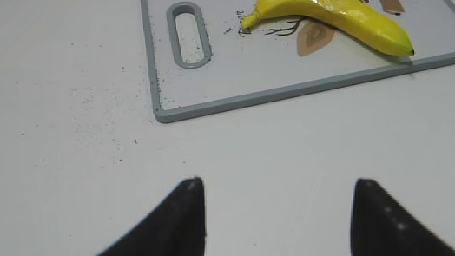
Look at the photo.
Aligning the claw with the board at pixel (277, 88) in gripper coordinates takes 0.2 centimeters right and 7.0 centimeters down.
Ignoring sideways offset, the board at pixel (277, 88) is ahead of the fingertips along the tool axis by 31.0 centimeters.
